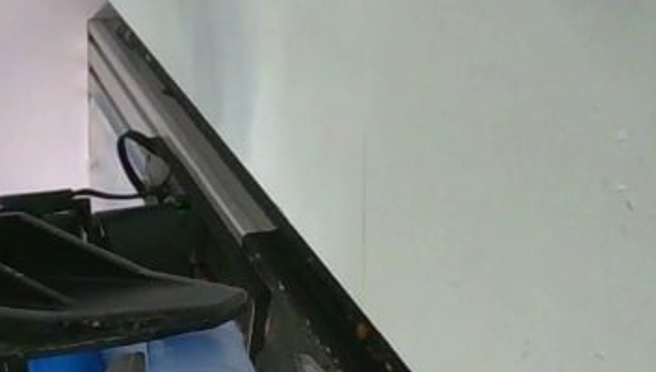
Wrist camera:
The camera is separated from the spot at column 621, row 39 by 21.8 centimeters.
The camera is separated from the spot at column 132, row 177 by 54.4 centimeters.
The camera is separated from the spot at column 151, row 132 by 58.9 centimeters.
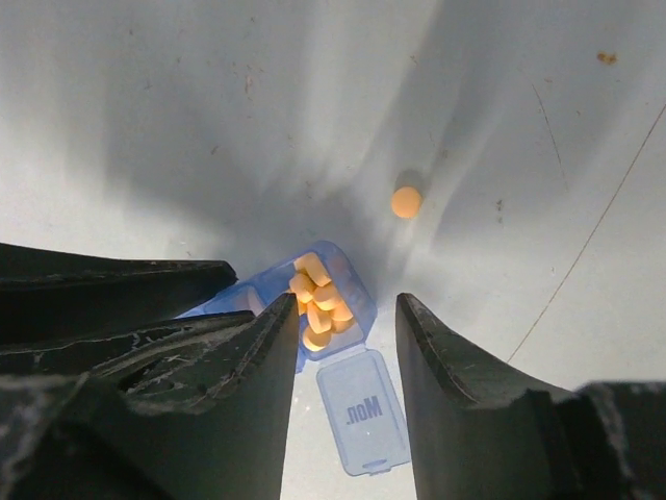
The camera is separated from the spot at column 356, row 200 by 16.2 centimeters.
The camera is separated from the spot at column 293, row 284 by 15.6 centimeters.
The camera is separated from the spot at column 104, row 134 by 18.7 centimeters.
